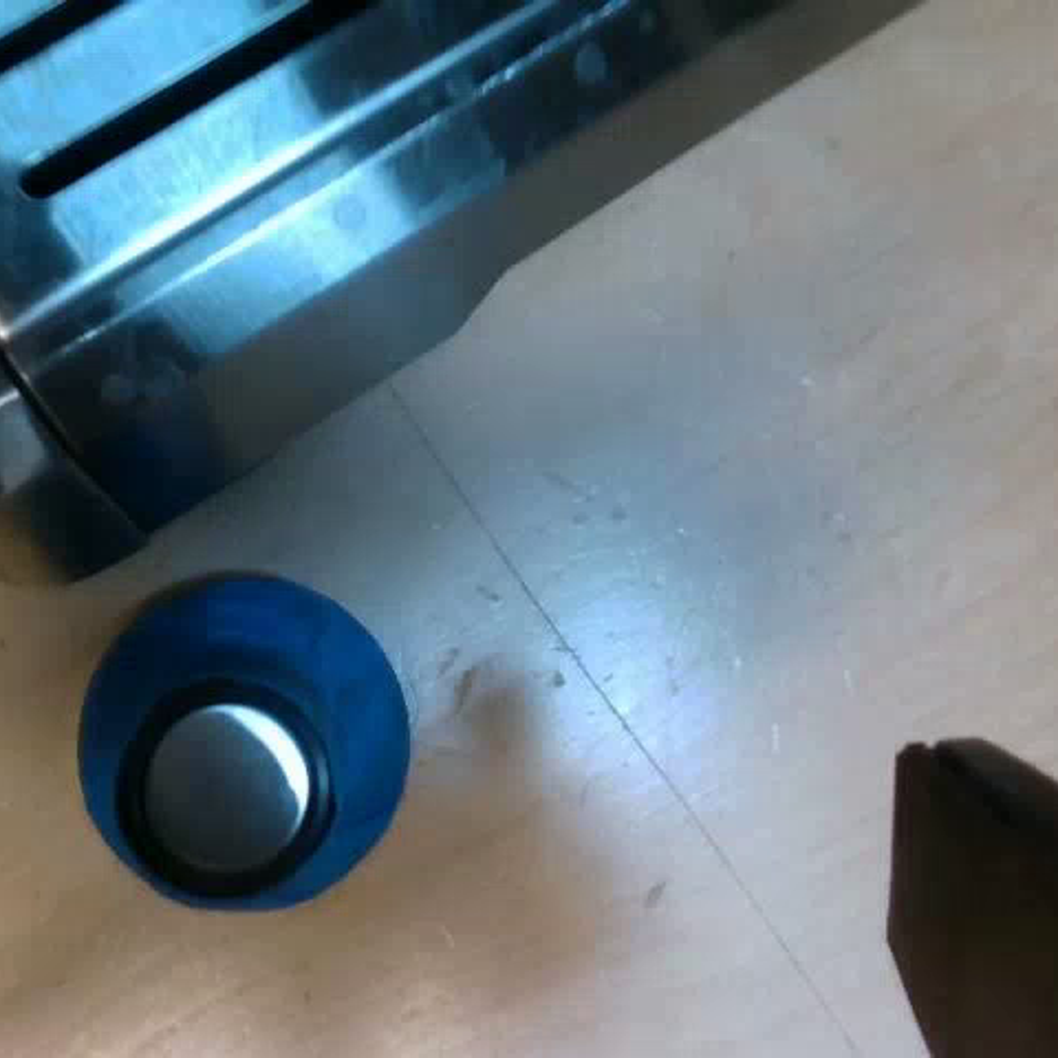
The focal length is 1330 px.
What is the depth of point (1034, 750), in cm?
22.9
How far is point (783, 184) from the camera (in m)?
0.233
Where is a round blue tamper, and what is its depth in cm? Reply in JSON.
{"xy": [243, 726], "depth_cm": 14.9}
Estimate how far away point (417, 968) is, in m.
0.217
